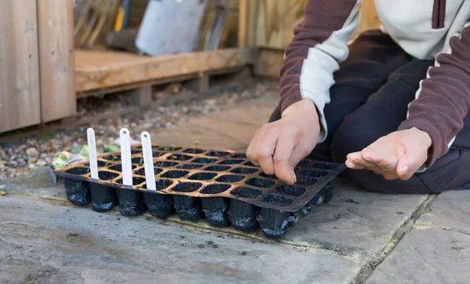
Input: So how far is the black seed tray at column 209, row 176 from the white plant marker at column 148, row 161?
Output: The vector from the black seed tray at column 209, row 176 to the white plant marker at column 148, row 161 has a length of 0.14 meters.
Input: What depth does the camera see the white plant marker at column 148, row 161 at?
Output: The white plant marker at column 148, row 161 is at a depth of 1.36 meters.
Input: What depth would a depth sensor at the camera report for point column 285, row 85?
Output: The depth of point column 285, row 85 is 1.53 meters.
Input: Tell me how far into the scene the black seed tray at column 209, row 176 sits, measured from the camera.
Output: Seen from the camera, the black seed tray at column 209, row 176 lies at a depth of 1.47 meters.
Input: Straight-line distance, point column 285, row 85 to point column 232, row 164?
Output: Between point column 285, row 85 and point column 232, row 164, the distance is 0.16 meters.
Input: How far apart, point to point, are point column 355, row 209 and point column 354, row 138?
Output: Measured point to point, point column 355, row 209 and point column 354, row 138 are 0.15 meters apart.
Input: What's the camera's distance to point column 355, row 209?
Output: The depth of point column 355, row 209 is 1.47 meters.
